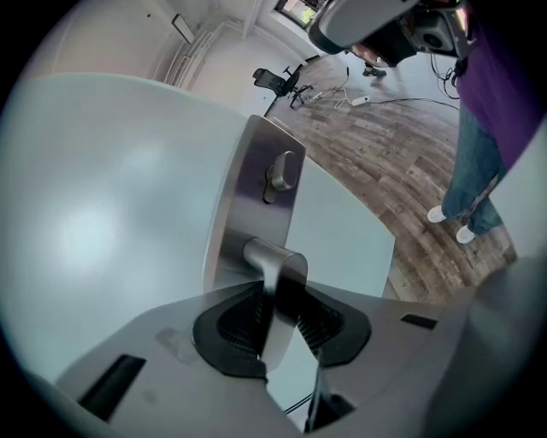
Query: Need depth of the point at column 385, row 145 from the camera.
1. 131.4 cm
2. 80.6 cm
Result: 2
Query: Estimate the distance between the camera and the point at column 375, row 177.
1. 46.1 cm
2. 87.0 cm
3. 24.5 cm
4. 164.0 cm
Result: 2
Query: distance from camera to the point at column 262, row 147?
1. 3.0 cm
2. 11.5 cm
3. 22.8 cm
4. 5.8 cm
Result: 2
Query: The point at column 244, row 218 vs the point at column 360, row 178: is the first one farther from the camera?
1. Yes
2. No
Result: 2
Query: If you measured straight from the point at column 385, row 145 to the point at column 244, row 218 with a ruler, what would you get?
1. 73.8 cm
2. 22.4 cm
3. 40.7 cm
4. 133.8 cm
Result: 4
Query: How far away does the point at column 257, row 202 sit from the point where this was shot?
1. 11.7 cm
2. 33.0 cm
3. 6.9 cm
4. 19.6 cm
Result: 1
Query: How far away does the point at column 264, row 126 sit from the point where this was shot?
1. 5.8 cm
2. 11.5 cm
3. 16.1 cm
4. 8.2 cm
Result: 2
